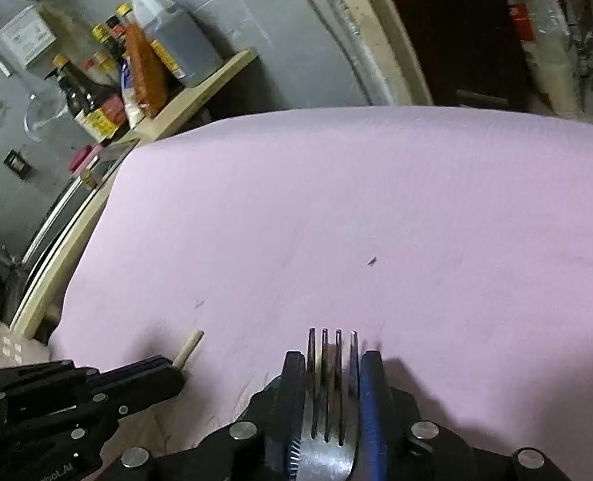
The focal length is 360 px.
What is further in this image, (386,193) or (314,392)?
(386,193)

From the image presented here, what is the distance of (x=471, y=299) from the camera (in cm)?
10.6

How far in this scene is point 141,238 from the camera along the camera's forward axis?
10.48 inches

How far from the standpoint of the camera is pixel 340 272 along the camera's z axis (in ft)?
0.478

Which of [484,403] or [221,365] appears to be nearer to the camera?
[484,403]

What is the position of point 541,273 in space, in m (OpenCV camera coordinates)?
(0.079, 0.009, 0.095)

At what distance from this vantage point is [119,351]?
21.6 cm

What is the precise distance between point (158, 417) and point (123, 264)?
0.477 ft

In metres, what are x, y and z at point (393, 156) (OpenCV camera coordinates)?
(0.044, -0.039, 0.157)

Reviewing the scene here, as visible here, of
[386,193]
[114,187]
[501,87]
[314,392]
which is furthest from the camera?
[501,87]

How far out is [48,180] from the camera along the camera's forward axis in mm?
802

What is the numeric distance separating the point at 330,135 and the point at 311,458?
0.157 m

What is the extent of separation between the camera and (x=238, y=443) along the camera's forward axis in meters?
0.069

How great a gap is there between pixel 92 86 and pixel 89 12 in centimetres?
29.4

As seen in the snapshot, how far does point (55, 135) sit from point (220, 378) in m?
0.966

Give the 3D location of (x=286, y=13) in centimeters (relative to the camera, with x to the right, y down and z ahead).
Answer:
(-2.3, -35.1, 46.6)

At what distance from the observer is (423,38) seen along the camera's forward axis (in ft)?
1.551

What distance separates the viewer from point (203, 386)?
158mm

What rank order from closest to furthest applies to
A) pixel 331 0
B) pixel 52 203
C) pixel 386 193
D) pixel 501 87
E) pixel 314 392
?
pixel 314 392 → pixel 386 193 → pixel 331 0 → pixel 52 203 → pixel 501 87

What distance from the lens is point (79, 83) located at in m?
0.644

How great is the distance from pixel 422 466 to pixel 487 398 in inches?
1.51

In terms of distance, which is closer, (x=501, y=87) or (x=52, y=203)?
(x=52, y=203)

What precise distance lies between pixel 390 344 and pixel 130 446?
0.158 metres
